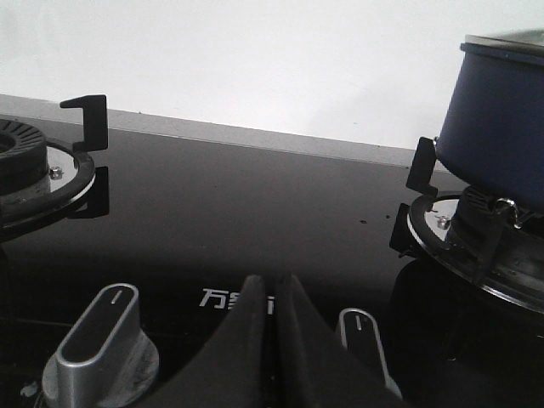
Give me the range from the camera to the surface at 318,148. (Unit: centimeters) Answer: That's 52.4 centimeters.
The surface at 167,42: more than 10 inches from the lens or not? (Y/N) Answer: Y
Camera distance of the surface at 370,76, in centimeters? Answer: Maybe 53.7 centimeters.
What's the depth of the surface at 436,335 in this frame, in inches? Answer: The depth is 9.3 inches.
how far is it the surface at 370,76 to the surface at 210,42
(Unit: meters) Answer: Looks like 0.206 meters.
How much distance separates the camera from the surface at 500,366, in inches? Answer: It's 8.7 inches away.
